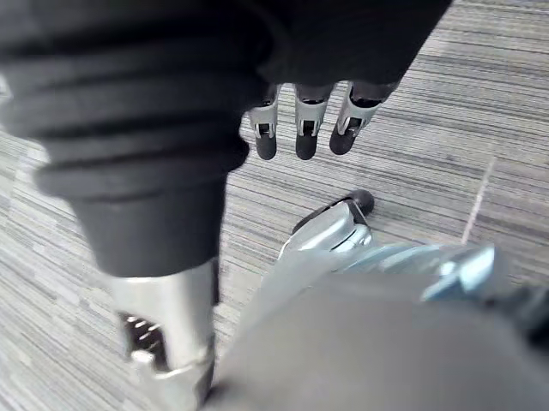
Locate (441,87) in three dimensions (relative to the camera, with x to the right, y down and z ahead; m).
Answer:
(0.348, -0.256, 0.515)

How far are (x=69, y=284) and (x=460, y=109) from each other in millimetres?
1184

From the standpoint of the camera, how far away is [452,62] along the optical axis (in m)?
0.510

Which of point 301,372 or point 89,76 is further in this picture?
point 301,372

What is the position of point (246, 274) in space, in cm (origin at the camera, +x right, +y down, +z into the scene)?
(-5.2, 14.9, 64.5)

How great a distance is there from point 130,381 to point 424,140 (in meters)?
0.994

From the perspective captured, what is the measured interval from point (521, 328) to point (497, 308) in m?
0.011

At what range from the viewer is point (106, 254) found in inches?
2.28

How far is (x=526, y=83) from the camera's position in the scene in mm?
466

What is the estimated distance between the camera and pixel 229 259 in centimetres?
66.3

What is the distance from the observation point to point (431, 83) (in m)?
0.522

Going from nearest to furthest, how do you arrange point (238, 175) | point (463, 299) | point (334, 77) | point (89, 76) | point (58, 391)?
point (89, 76)
point (334, 77)
point (463, 299)
point (238, 175)
point (58, 391)

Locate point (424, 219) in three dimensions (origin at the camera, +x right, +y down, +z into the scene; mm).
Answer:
(314, 9, 516)

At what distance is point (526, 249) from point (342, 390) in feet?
1.858

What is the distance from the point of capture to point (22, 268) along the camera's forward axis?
954mm

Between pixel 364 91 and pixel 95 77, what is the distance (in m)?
0.105

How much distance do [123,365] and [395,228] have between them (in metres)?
0.845

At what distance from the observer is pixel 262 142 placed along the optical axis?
0.177 metres

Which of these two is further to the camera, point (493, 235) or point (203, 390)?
point (493, 235)

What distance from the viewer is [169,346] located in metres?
0.068

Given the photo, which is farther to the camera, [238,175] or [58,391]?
[58,391]

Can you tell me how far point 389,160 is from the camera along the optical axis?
21.38 inches

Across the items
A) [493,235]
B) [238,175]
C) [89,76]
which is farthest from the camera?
[238,175]
